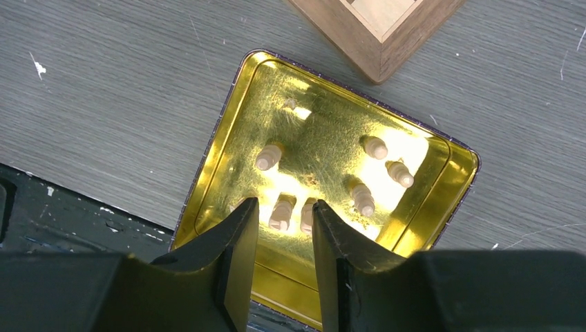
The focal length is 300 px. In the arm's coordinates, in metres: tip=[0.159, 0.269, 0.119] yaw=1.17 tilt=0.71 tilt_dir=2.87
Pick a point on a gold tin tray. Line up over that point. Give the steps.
Gold tin tray: pixel (291, 110)
Going straight down, the gripper lands at: (299, 169)
Error right in the picture ≈ -0.006 m
Error up in the picture ≈ 0.050 m
Picture right, in the arm's axes = (cos(yaw), sin(yaw)) = (cos(1.17), sin(1.17)) = (0.390, 0.921)
Picture up, in the arm's axes = (-sin(yaw), cos(yaw)) = (-0.921, 0.390)
Move = error right × picture right + error up × picture up = -0.006 × (0.390, 0.921) + 0.050 × (-0.921, 0.390) = (-0.048, 0.014) m
Goal = tip + move = (0.159, 0.269) + (-0.048, 0.014) = (0.111, 0.283) m
Distance to move = √((-0.048)² + 0.014²) = 0.050 m
Lined up already (within 0.02 m)? 0.050 ≥ 0.02, so no
